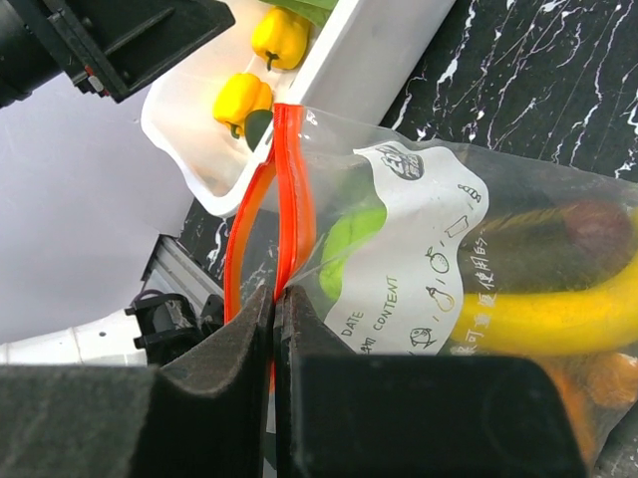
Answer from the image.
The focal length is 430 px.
[INFO] proximity winner the surface at (276, 306) vs the surface at (471, 264): The surface at (276, 306).
[INFO] the surface at (187, 207) depth from viewpoint: 78.9 cm.
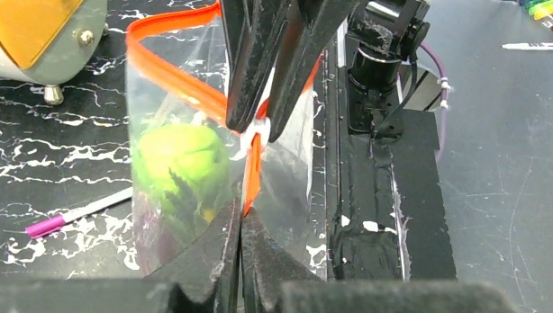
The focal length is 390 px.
[INFO] proximity winner the surface at (22, 248) vs the surface at (251, 236): The surface at (251, 236).
[INFO] the surface at (337, 60) depth from viewpoint: 58.9 cm.
